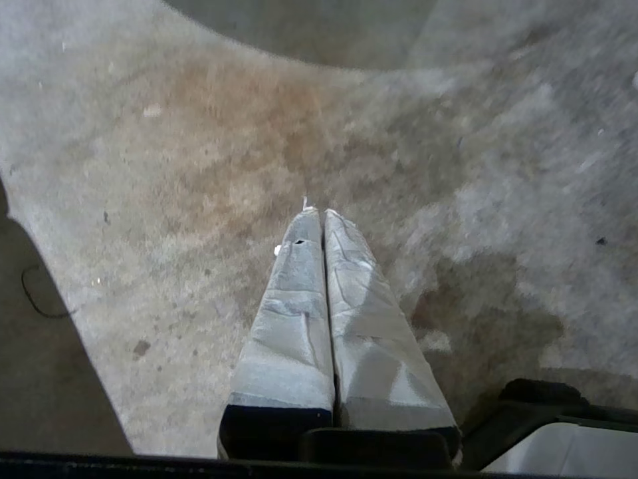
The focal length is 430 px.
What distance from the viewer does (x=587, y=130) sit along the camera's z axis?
0.677 metres

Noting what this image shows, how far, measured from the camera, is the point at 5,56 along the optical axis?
1.977 ft

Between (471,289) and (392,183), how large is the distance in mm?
186

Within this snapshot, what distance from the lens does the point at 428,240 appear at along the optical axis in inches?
24.78

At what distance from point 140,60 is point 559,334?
0.724 metres

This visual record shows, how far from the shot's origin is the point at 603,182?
2.192ft

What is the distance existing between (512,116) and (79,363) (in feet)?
2.348

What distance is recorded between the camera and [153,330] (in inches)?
22.53

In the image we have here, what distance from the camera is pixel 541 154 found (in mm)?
664

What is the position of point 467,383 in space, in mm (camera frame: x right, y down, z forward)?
(202, 199, 609)

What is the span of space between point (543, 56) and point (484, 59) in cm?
9.1

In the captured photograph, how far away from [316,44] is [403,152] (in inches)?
8.21

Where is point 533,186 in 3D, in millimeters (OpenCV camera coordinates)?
(309, -77, 656)

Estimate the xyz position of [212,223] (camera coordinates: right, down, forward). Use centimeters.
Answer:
(-15.3, -2.3, 60.0)

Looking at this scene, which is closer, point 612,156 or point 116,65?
point 116,65

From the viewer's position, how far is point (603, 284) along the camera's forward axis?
2.124 feet

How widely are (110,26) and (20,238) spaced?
34.2 cm

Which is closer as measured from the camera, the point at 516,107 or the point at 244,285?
the point at 244,285

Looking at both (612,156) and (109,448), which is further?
(612,156)

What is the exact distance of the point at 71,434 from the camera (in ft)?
1.780

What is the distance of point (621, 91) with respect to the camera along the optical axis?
691 millimetres
